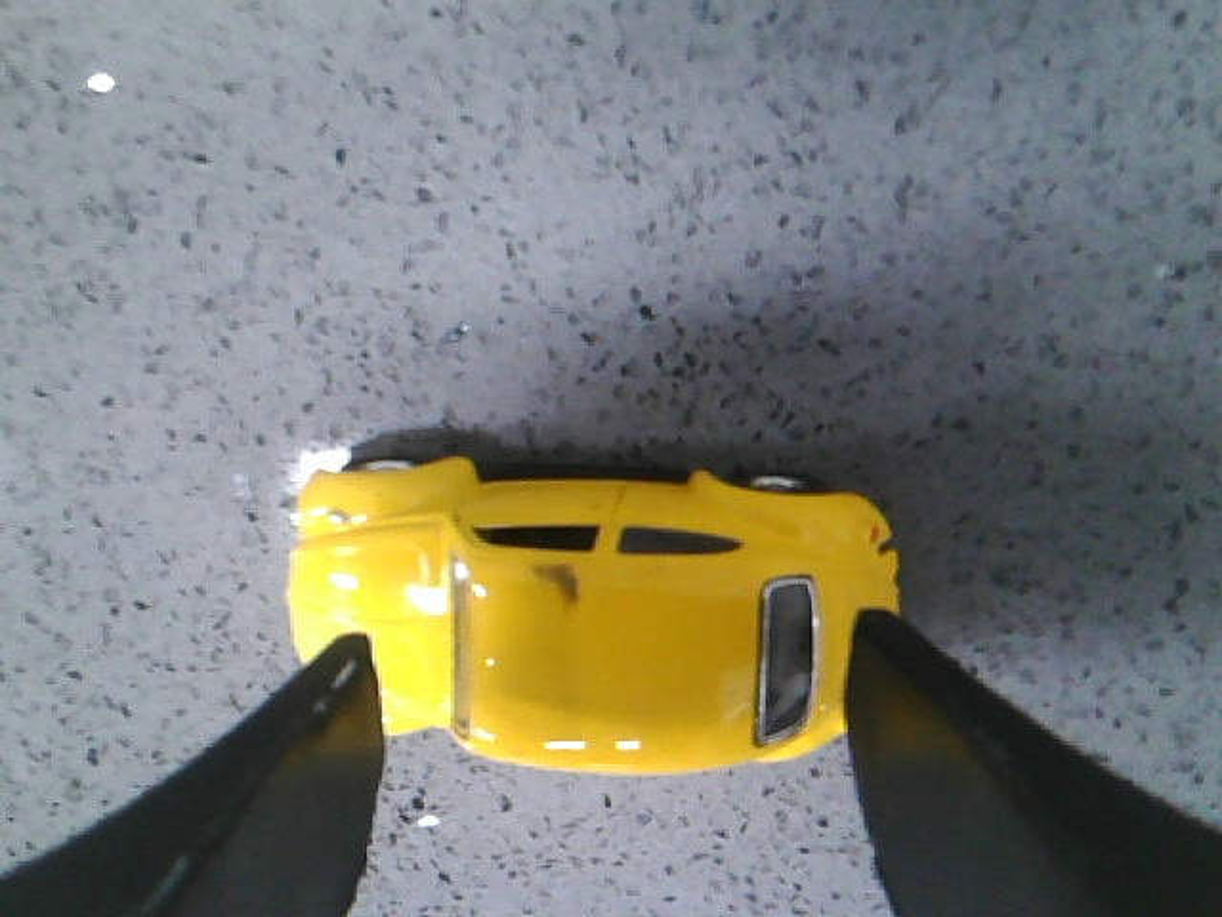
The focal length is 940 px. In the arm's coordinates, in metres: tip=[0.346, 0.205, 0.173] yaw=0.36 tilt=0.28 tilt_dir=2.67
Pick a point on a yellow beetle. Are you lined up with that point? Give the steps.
Yellow beetle: at (613, 625)
Going straight down, the gripper lands at: (655, 634)
Gap right in the image ≈ -0.006 m
Gap up in the image ≈ 0.001 m
Image right, in the arm's axes = (cos(yaw), sin(yaw)) = (cos(0.36), sin(0.36)) = (0.936, 0.352)
Image up, in the arm's axes = (-sin(yaw), cos(yaw)) = (-0.352, 0.936)
Move = gap right × image right + gap up × image up = -0.006 × (0.936, 0.352) + 0.001 × (-0.352, 0.936) = (-0.006, -0.001) m
Goal = tip + move = (0.346, 0.205) + (-0.006, -0.001) = (0.340, 0.204) m
Distance to move = √((-0.006)² + (-0.001)²) = 0.006 m
Lined up (within 0.02 m)? 0.006 < 0.02, so yes
